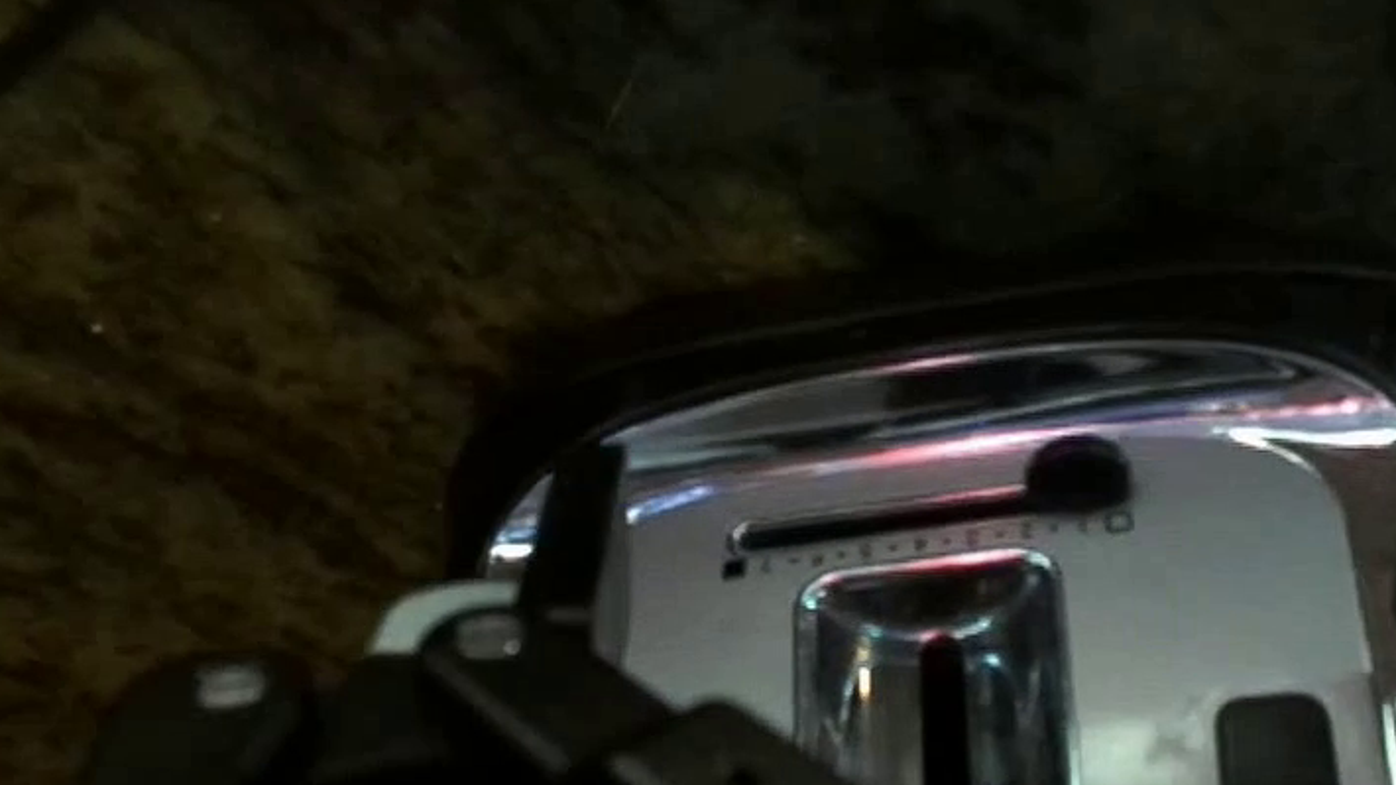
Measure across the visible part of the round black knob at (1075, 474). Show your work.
Real size ≈ 1.3 cm
Edges: (1025, 474), (1127, 474)
Size in the image = 1127 − 1025 = 102 px
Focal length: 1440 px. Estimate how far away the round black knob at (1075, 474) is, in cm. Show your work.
Depth = focal length × real size ÷ size in the image = 1440 × 1.3 ÷ 102 = 18.4 cm
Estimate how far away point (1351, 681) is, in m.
0.164
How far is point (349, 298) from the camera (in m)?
0.254
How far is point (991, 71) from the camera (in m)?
0.215
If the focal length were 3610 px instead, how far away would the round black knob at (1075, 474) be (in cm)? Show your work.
Depth = focal length × real size ÷ size in the image = 3610 × 1.3 ÷ 102 = 46.0 cm
